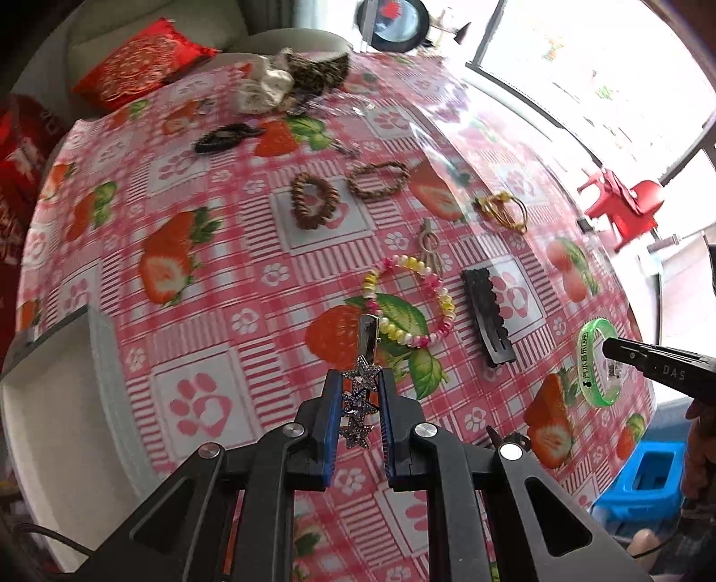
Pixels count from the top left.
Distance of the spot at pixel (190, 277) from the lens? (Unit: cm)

18.1 cm

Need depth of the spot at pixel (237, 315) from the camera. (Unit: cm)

17.8 cm

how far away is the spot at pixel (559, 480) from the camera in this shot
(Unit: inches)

6.3 in

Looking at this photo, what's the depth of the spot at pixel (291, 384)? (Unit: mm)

168 mm

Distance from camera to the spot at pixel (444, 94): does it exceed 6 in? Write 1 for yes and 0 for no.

1

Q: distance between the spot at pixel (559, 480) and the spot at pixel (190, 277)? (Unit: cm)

35.5 cm

